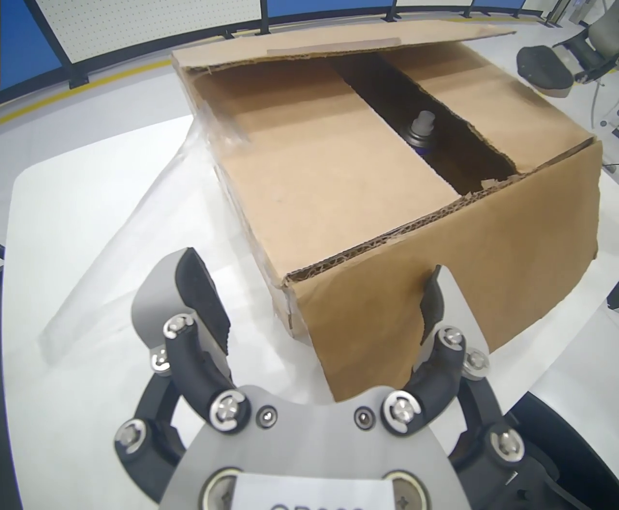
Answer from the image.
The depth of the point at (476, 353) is 7.8cm.
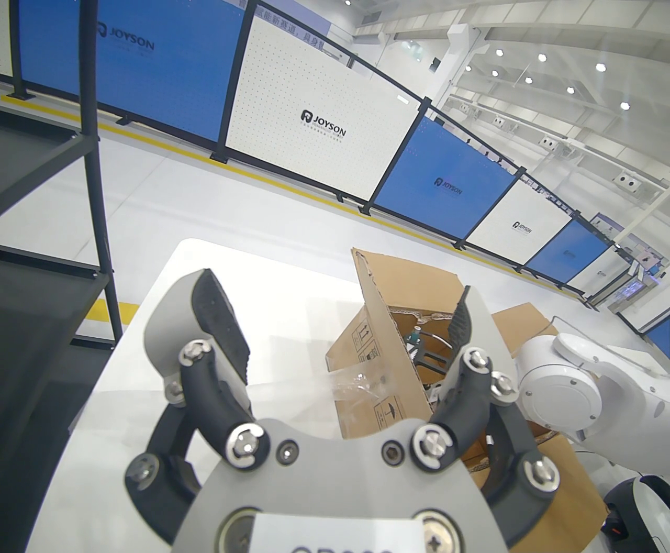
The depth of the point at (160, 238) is 131.0cm.
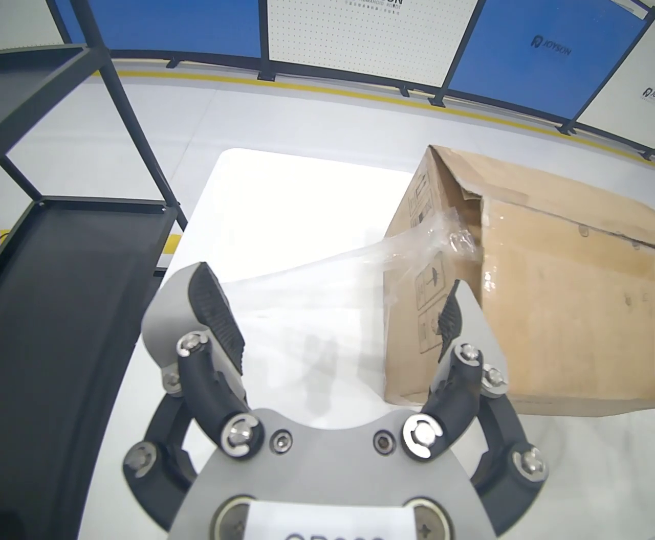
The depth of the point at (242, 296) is 31.2cm.
